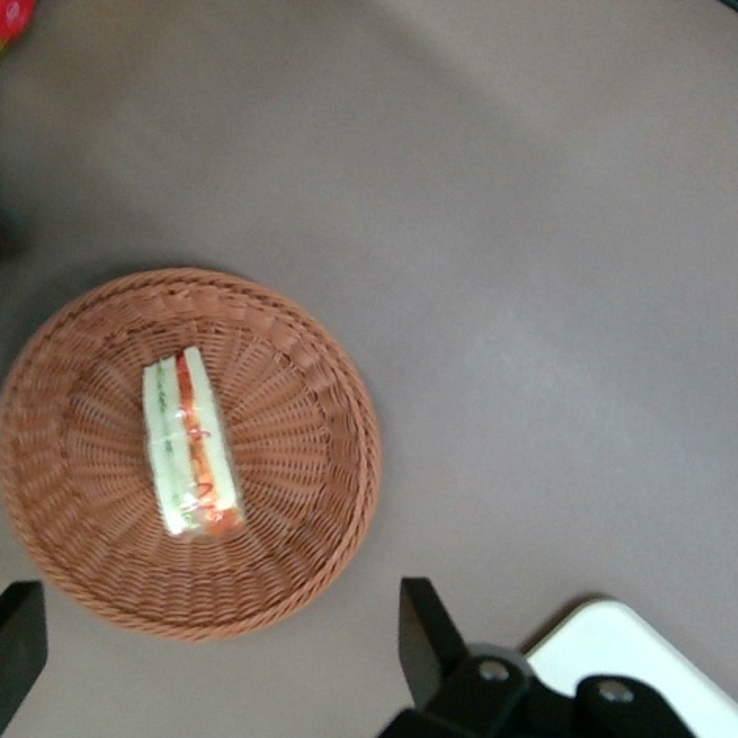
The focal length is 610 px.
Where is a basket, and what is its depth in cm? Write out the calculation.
Position in the image: (71, 466)
Opposite edges: (51, 318), (324, 590)
Apparent size = √((324 − 51)² + (590 − 318)²) = 385 px
Physical size ≈ 29.4 cm
Distance = focal length × physical size ÷ apparent size = 610 × 29.4 ÷ 385 = 46.6 cm
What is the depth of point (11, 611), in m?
0.127
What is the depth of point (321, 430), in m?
0.502
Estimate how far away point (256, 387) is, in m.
0.492
